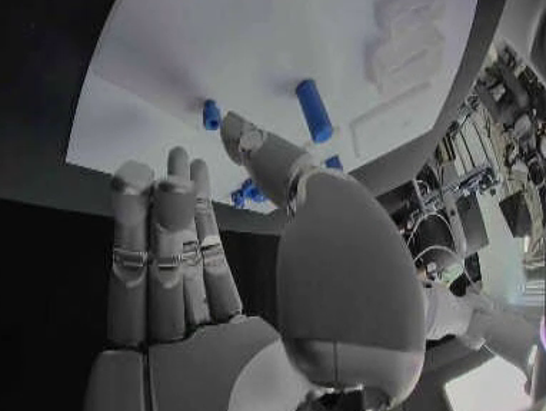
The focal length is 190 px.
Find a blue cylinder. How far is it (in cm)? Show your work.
Location: (319, 123)
Edge pixels: (304, 80), (325, 141)
Span in the image = √((325 - 304)² + (141 - 80)²) = 65 px
Physical span ≈ 4.1 cm
Distance from the camera = focal length · physical span / span in the image = 190 · 4.1 / 65 = 12.0 cm
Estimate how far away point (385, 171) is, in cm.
39.5
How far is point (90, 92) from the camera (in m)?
0.099
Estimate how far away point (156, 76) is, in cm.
10.1
